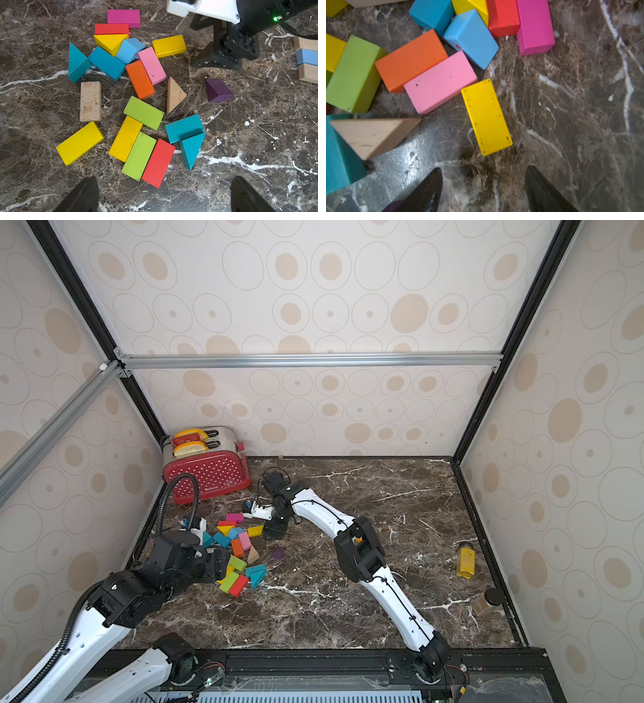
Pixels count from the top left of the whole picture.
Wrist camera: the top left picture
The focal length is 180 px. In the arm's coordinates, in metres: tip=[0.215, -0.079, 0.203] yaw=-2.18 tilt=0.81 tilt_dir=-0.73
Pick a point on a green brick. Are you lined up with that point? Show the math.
Green brick: pixel (138, 156)
Spot straight below the gripper: (147, 164)
Error right in the image ≈ -0.015 m
Error up in the image ≈ 0.011 m
Image right, in the arm's axes = (cos(yaw), sin(yaw)) = (cos(-2.18), sin(-2.18)) = (-0.572, -0.820)
Image up, in the arm's axes = (-sin(yaw), cos(yaw)) = (0.820, -0.572)
Move = error right × image right + error up × image up = -0.015 × (-0.572, -0.820) + 0.011 × (0.820, -0.572) = (0.018, 0.006) m
Target = tip + move = (0.215, -0.079) + (0.018, 0.006) = (0.233, -0.073) m
Length of the move = √(0.018² + 0.006²) = 0.019 m
Lined up (within 0.02 m)? 0.019 < 0.02, so yes
